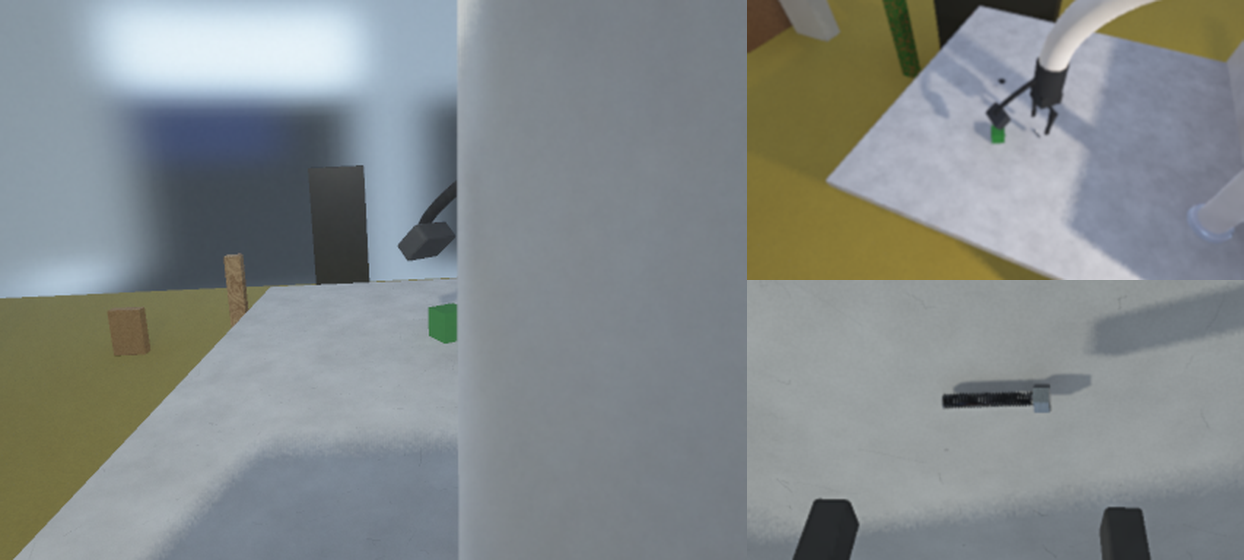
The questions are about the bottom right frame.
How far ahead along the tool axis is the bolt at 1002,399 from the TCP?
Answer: approximately 3.6 centimeters
